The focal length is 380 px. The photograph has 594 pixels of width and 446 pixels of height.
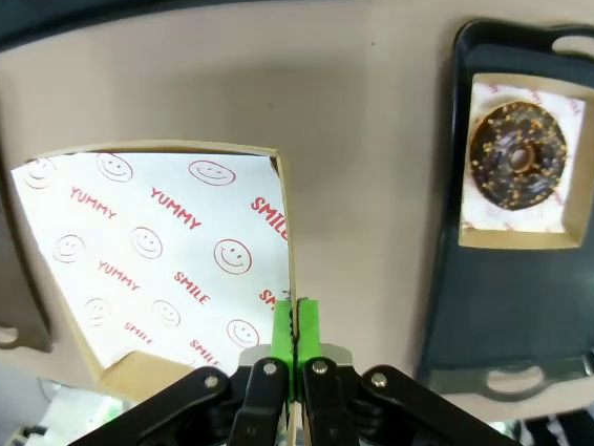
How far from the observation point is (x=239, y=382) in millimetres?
100

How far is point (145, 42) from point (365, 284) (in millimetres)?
315

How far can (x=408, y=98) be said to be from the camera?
0.985 feet

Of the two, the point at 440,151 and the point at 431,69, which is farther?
the point at 440,151

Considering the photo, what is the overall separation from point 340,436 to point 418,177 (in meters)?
0.28

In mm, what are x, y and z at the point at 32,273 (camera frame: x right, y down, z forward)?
(-357, 69, 425)

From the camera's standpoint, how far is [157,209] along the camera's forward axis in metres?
0.15

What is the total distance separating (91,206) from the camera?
0.15 meters

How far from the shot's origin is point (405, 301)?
1.241 feet

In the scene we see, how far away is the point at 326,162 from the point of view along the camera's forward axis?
33.0 cm

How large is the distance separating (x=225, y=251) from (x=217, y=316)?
0.04 meters

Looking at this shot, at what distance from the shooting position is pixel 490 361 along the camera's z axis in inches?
15.57

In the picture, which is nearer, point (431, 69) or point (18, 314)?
point (431, 69)

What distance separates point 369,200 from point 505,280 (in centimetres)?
17.0

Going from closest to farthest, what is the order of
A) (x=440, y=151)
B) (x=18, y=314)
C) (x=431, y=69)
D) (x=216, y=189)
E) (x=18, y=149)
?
(x=216, y=189)
(x=431, y=69)
(x=440, y=151)
(x=18, y=149)
(x=18, y=314)

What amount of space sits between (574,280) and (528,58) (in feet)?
0.81

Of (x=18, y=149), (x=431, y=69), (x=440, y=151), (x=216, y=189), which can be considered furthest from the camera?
(x=18, y=149)

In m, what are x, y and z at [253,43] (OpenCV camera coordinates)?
(-0.036, -0.151, 0.295)

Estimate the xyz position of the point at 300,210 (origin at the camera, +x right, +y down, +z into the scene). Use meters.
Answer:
(0.003, -0.012, 0.350)

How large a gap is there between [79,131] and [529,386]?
0.61 meters

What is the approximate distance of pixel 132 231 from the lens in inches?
6.09

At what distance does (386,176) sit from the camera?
329mm

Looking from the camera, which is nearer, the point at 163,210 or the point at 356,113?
the point at 163,210
